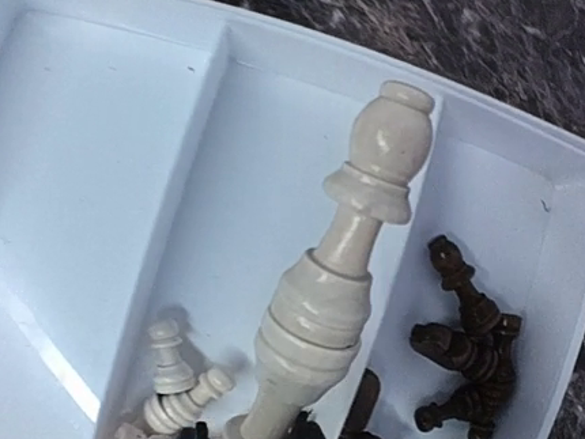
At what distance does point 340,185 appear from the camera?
74mm

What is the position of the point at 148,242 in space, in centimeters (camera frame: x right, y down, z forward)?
(-5.5, 0.9, 17.4)

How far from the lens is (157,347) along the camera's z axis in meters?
0.17

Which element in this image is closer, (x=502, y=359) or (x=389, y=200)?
(x=389, y=200)

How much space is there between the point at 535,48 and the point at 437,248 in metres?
0.12

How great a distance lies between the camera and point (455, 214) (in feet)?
0.62

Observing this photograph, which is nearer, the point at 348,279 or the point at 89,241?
the point at 348,279

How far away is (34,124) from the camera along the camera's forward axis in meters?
0.17

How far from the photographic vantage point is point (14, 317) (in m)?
0.17

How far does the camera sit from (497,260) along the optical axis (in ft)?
0.62

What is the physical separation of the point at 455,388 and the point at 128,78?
0.19 meters

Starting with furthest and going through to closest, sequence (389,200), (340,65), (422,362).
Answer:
1. (422,362)
2. (340,65)
3. (389,200)

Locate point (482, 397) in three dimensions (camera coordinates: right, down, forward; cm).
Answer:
(8.0, 7.4, 17.5)

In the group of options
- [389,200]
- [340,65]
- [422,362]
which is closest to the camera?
[389,200]

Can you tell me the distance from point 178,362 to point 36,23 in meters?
0.16

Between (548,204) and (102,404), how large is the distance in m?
0.21

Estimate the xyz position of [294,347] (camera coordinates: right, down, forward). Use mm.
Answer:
(1, 20, 73)

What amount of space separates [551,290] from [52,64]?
23.0 centimetres

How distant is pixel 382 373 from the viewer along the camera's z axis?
0.18 metres

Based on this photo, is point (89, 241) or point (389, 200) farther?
point (89, 241)

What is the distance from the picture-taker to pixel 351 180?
0.07 meters

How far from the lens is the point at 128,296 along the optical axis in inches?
6.79

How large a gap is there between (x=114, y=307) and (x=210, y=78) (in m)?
0.10
